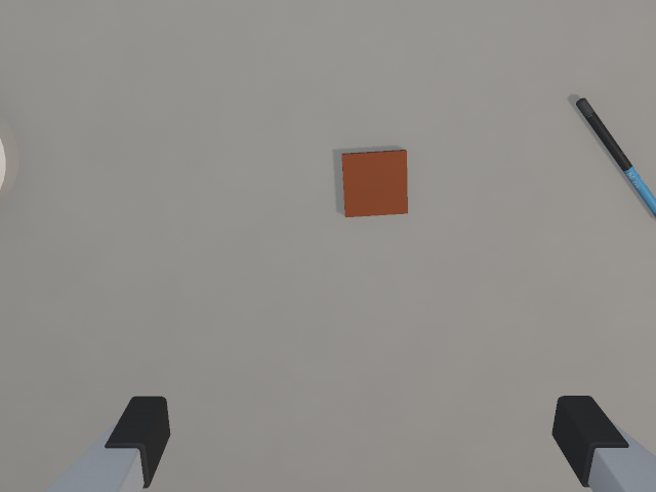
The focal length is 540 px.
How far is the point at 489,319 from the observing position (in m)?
0.426

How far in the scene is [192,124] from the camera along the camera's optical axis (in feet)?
1.244

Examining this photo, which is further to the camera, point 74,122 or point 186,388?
point 186,388

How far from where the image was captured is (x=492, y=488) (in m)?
0.475

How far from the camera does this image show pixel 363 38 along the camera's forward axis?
363 mm

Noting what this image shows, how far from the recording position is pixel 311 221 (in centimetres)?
40.1

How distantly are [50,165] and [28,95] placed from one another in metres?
0.049

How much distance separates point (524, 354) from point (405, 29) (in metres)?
0.265

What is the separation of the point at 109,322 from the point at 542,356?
1.132ft

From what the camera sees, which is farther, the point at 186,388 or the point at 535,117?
the point at 186,388

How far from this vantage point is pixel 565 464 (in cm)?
46.8

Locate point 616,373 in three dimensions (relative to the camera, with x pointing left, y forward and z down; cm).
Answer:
(-23.5, 44.2, 10.4)

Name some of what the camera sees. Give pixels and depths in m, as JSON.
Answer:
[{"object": "tile", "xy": [375, 182], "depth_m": 0.387}, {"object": "pen", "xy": [622, 161], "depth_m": 0.383}]

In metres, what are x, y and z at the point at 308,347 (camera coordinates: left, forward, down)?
(0.016, 0.432, 0.081)

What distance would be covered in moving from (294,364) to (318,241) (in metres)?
0.105

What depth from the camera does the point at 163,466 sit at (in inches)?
18.30

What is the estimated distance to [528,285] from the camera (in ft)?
1.371

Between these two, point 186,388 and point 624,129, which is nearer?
point 624,129
